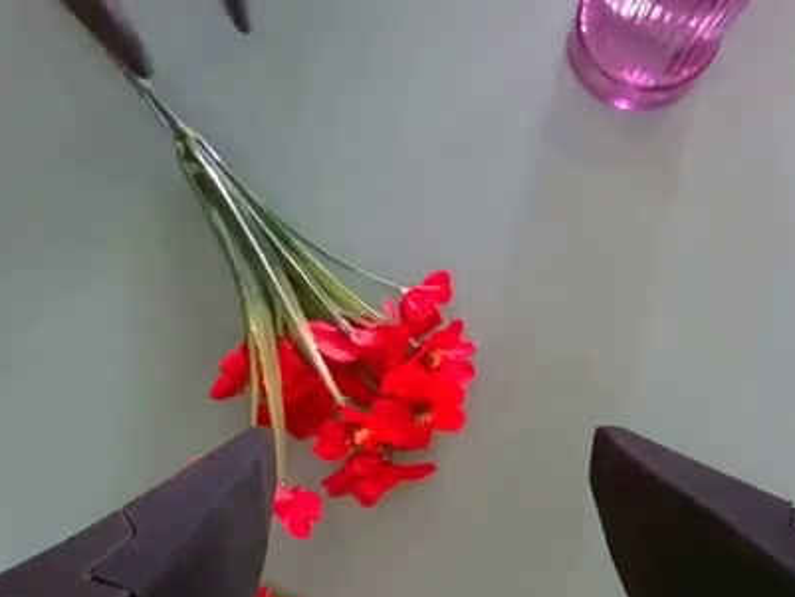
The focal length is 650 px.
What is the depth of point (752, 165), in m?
0.295
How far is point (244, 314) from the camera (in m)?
0.280
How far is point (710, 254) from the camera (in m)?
0.290
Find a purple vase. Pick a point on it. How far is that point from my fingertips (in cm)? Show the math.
Where the fingertips would meet: pixel (450, 461), depth ≈ 10.9 cm
Purple vase: pixel (641, 40), depth ≈ 25.6 cm
Ahead = object depth − fingertip depth = 25.6 − 10.9 = 14.7 cm
Right of the fingertips ≈ 9.1 cm
Down from the fingertips ≈ -14.3 cm
Total distance = √(ahead² + right² + down²) = √(14.7² + 9.1² + (-14.3)²) = 22.4 cm
